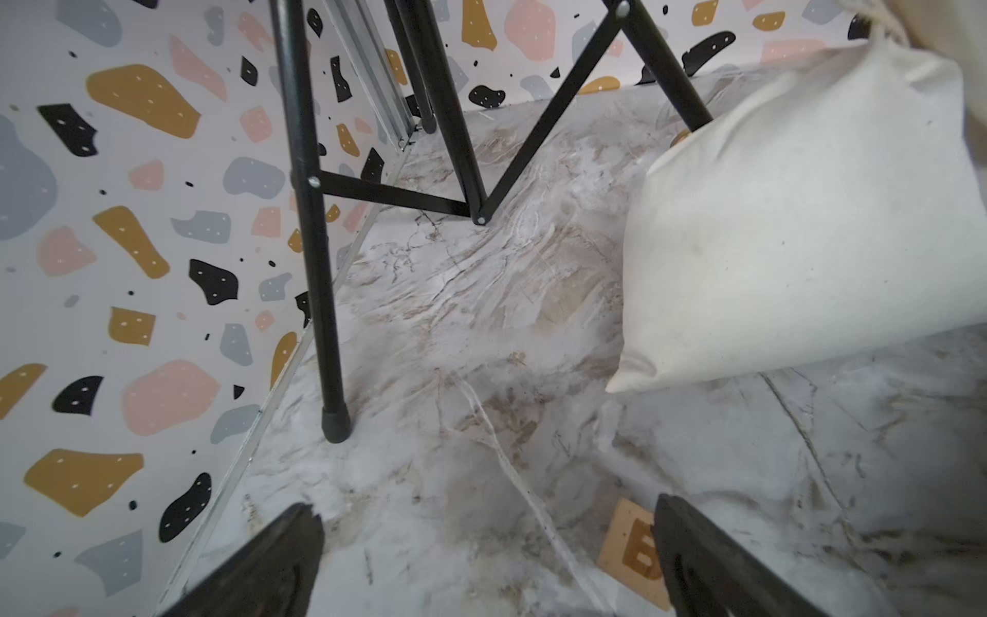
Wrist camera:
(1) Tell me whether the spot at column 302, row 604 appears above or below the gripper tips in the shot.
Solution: below
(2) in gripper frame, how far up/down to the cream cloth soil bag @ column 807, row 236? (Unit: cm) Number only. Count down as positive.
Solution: -5.6
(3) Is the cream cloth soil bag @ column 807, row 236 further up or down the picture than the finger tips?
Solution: up
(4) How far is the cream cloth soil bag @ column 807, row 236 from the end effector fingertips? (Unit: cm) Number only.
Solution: 14.6
